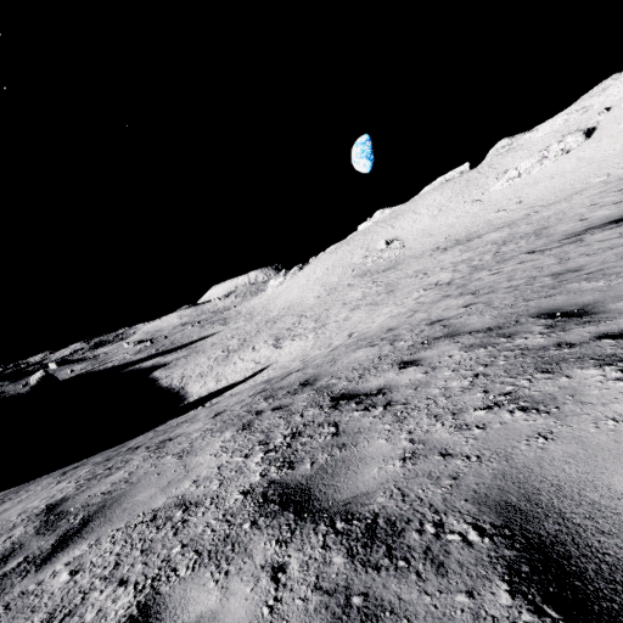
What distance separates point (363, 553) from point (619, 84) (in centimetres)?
7367

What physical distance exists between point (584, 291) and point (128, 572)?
20.3ft

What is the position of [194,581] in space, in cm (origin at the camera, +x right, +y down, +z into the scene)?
(-65, 150, 211)

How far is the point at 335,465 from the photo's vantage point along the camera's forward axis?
9.43 feet

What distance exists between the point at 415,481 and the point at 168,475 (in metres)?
3.18

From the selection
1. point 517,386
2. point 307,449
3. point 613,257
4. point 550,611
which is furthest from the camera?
point 613,257

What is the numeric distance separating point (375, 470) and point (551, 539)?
120 cm

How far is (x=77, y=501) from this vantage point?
15.5ft

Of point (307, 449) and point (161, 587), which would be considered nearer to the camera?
point (161, 587)

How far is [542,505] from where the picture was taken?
5.66 ft

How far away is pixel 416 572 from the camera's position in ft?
5.26

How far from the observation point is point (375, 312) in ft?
93.5

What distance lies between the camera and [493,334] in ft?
16.4

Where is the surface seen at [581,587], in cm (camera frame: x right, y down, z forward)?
(93, 95, 129)

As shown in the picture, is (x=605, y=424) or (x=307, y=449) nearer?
(x=605, y=424)

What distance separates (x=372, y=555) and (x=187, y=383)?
4390cm

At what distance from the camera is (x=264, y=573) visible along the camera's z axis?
1945 mm

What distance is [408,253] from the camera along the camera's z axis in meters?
56.1

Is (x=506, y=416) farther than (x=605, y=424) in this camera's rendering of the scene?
Yes

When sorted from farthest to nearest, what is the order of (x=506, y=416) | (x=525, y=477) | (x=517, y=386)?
(x=517, y=386)
(x=506, y=416)
(x=525, y=477)

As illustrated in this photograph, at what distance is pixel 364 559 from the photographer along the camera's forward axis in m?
1.79

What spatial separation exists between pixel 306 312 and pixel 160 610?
48575 mm

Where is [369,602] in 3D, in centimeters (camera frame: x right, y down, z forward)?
(24, 119, 154)
